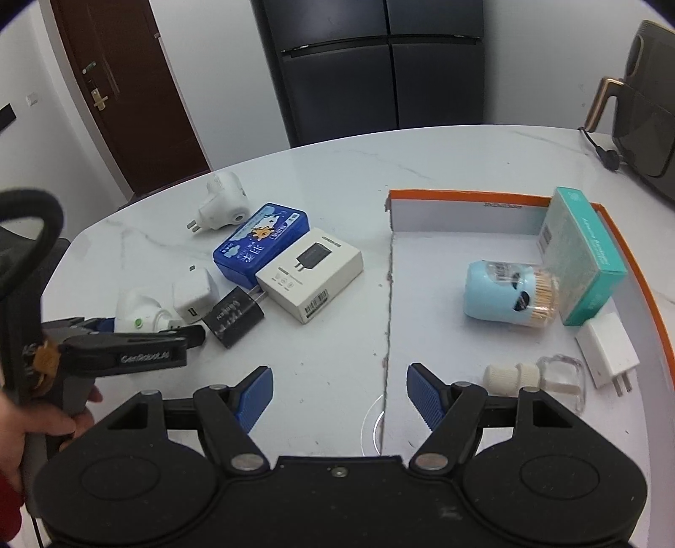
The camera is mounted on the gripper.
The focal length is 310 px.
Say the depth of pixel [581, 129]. Depth: 43.1 cm.
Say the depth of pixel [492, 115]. Depth: 113.5 cm.
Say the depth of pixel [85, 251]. Depth: 42.5 cm.
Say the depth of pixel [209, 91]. Depth: 91.1 cm.
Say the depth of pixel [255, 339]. Depth: 25.9 cm.
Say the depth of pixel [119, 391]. Depth: 24.5 cm.
